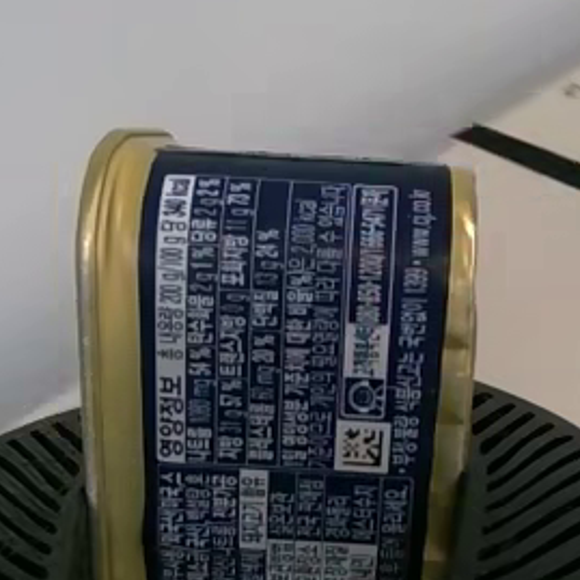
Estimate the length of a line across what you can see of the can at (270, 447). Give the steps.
Real span ~ 4.8 cm
Edges: (85, 447), (466, 447)
Span in pixels = 466 - 85 = 381 px
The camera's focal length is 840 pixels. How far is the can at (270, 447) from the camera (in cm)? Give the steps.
Depth = focal length * real span / span in pixels = 840 * 4.8 / 381 = 10.6 cm
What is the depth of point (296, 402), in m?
0.102
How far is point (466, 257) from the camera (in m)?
0.100
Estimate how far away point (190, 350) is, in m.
0.101
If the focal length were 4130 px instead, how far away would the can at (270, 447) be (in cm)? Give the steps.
Depth = focal length * real span / span in pixels = 4130 * 4.8 / 381 = 52.0 cm
